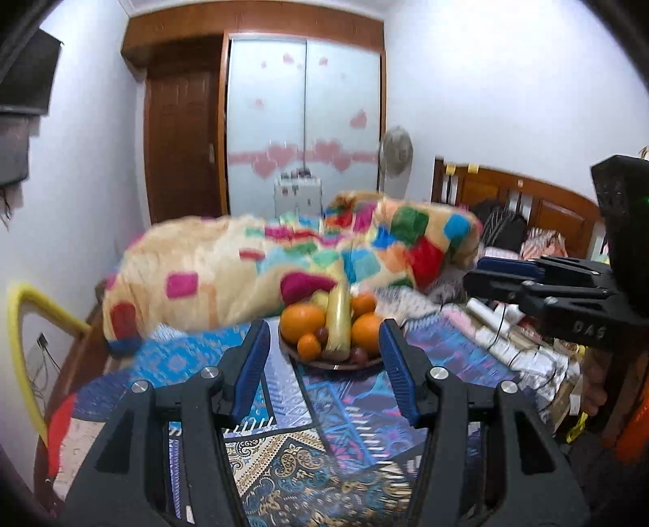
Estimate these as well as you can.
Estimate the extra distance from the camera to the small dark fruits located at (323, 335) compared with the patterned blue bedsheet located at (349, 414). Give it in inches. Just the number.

2.7

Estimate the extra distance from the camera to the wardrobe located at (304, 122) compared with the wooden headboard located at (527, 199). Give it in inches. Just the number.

36.2

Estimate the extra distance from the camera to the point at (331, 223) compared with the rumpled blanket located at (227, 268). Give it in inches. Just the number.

22.9

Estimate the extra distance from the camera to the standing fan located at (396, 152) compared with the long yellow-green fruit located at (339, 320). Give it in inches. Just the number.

56.6

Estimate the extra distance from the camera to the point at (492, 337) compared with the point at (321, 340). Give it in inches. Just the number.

11.4

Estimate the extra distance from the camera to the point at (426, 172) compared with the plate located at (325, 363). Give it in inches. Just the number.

59.1

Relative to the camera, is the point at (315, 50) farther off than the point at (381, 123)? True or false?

false

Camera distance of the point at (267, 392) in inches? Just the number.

10.9

